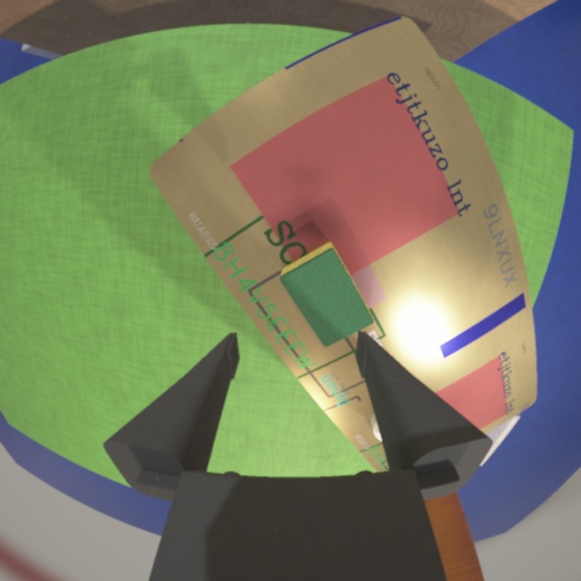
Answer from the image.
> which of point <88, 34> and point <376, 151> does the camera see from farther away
point <88, 34>
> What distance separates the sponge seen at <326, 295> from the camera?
approx. 26.3 centimeters
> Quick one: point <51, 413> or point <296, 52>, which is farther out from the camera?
point <51, 413>
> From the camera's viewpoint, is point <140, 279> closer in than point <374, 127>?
no
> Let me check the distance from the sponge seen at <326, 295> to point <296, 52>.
approx. 23.4 centimeters
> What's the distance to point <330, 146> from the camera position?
approx. 23.7 centimeters
